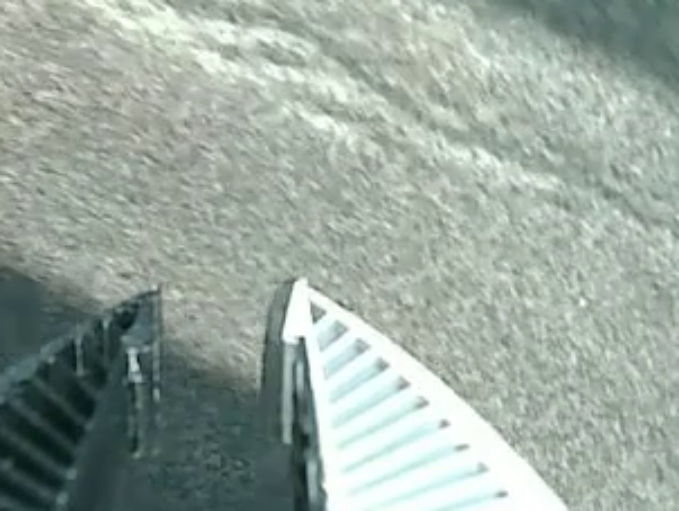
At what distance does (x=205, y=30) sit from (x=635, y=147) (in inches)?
3.20

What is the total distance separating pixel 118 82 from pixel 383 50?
1.86 inches

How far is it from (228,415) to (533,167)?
0.234ft

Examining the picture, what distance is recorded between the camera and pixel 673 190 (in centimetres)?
19.5

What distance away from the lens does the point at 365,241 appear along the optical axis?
186mm

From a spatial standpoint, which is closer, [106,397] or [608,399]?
[106,397]

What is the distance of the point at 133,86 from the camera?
17.3 cm

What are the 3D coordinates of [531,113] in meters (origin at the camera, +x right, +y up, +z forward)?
(0.035, 0.026, 0.188)

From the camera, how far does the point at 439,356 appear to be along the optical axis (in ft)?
0.63

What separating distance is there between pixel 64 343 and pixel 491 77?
0.10m

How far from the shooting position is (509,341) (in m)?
0.19

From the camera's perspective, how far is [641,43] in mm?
190

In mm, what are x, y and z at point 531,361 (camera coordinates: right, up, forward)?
(35, -19, 196)

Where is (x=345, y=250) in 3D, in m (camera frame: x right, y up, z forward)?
(0.001, 0.001, 0.186)

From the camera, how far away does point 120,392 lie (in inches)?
4.61

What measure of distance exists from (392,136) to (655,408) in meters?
0.07

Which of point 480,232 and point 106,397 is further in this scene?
point 480,232

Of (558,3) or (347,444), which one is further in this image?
(558,3)

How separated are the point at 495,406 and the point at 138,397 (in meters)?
0.09

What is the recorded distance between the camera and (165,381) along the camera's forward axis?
0.18m

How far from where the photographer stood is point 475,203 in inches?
7.44
